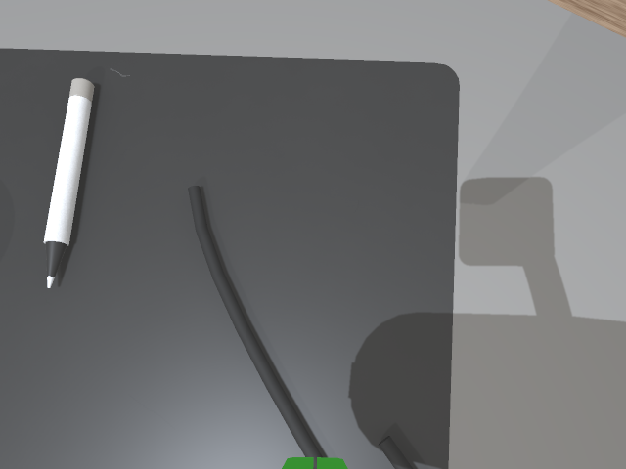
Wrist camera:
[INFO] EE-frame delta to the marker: 14 centimetres to the left, then 9 centimetres up, then 13 centimetres forward
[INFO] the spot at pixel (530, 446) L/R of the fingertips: right
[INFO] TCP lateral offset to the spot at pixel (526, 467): 9 centimetres to the right
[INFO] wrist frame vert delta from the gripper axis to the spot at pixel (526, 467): 4 centimetres down
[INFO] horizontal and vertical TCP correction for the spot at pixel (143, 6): 11 centimetres to the left, then 21 centimetres up
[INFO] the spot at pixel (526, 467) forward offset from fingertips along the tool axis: 8 centimetres
